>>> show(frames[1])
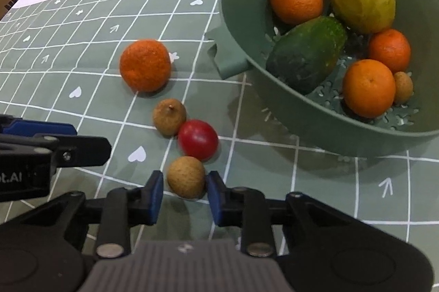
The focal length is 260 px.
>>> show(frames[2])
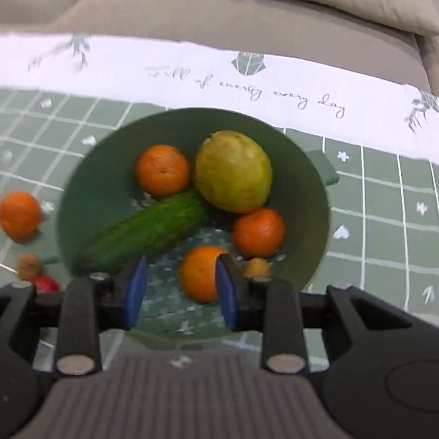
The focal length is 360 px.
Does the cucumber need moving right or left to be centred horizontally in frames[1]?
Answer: left
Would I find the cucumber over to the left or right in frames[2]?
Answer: left
